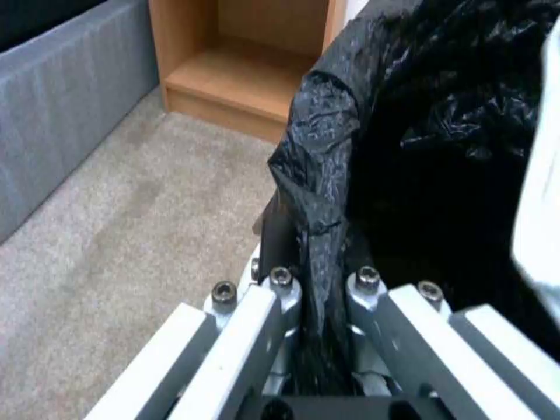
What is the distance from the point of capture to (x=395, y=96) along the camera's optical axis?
176 millimetres

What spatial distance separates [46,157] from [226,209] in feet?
1.057

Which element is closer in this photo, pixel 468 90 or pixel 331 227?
pixel 331 227

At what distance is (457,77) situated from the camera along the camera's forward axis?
0.177m

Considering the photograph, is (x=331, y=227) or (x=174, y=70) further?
(x=174, y=70)

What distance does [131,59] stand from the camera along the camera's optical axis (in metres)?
0.671

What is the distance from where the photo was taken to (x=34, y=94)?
46.3 centimetres

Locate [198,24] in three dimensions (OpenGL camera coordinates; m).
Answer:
(-0.219, 0.376, -0.768)

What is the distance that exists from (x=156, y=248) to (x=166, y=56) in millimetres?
377

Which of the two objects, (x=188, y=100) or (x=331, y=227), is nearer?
(x=331, y=227)

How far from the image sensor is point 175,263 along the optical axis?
47.8 cm

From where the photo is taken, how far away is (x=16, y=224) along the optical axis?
47.2 centimetres

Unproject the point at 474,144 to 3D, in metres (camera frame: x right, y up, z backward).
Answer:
(0.134, 0.033, -0.192)

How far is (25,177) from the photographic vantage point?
473mm

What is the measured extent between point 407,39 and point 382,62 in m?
0.020

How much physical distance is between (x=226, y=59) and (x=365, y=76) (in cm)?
72.0

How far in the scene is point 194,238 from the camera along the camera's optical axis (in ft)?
1.688
